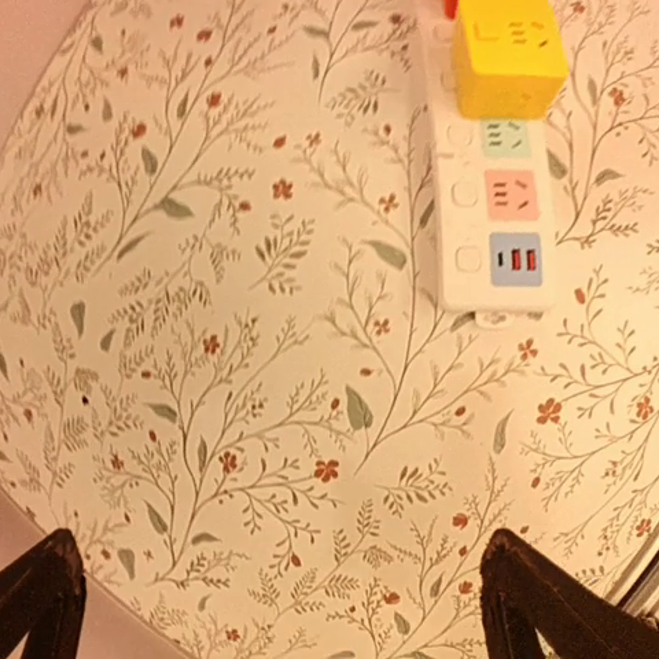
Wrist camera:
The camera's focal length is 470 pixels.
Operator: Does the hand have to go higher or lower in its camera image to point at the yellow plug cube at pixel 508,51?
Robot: Up
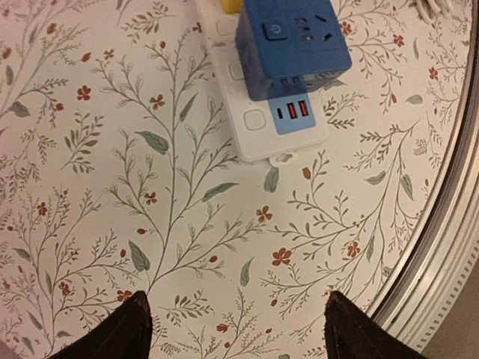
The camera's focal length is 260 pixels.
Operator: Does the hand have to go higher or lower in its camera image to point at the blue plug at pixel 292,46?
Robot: Up
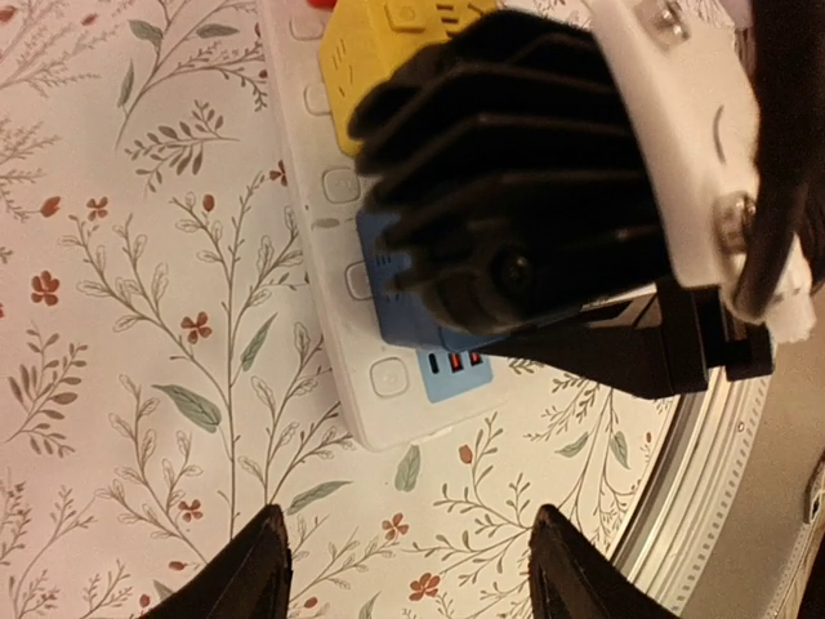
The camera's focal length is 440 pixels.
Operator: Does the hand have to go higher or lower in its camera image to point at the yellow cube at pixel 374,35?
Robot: Up
